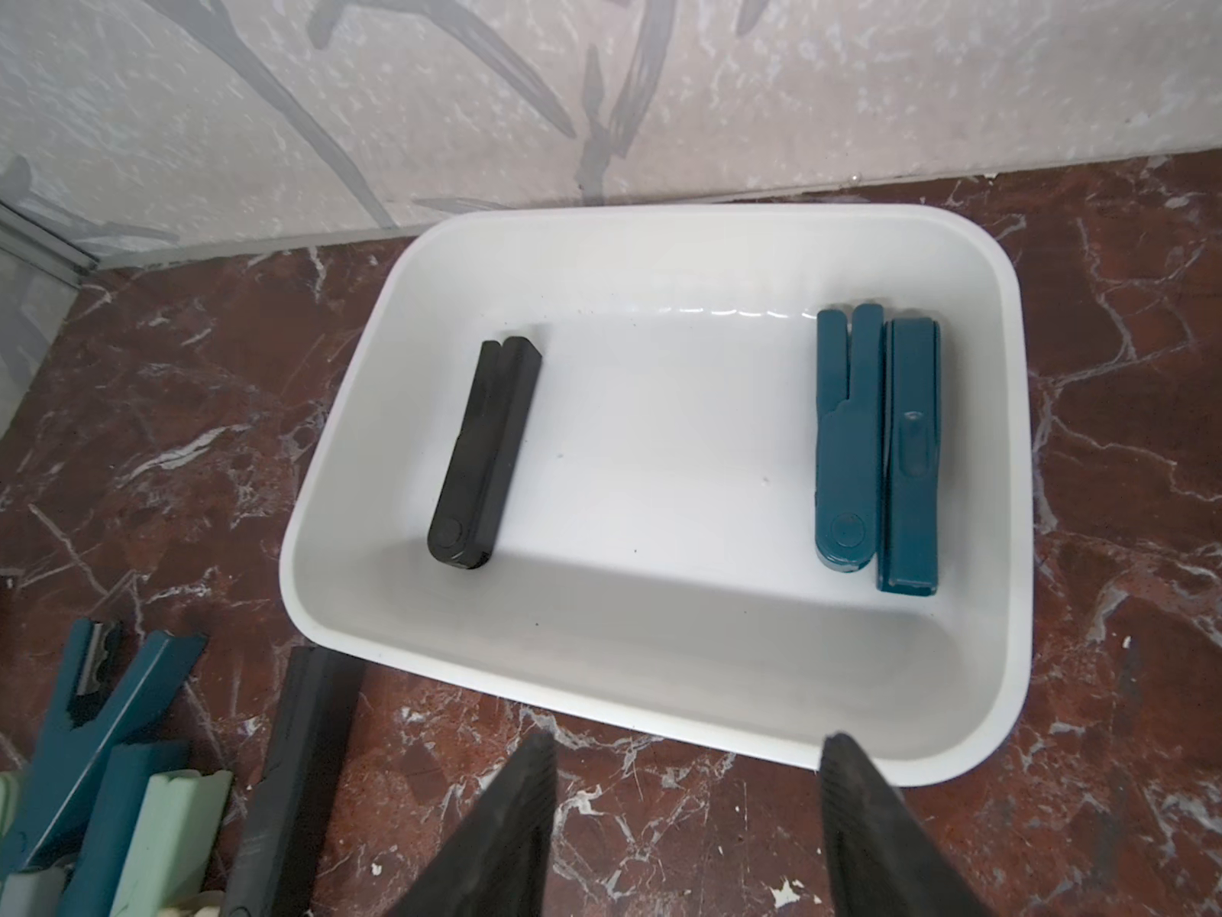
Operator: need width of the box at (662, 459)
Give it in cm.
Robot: 25.0 cm wide.
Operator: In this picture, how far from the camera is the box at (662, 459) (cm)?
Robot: Around 32.1 cm.
